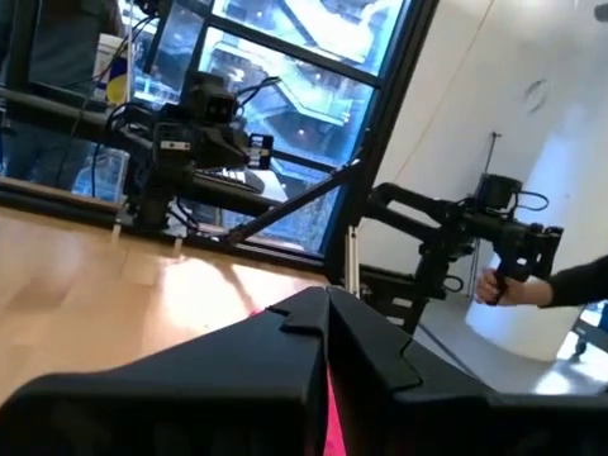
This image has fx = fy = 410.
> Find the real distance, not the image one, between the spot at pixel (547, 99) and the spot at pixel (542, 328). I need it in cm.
177.1 centimetres
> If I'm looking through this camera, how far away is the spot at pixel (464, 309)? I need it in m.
3.964 metres
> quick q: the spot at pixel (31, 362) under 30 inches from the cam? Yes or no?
yes
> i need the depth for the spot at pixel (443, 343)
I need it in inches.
122.2 inches
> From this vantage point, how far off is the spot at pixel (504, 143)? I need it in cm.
326.3 centimetres
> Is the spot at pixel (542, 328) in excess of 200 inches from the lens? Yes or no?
no
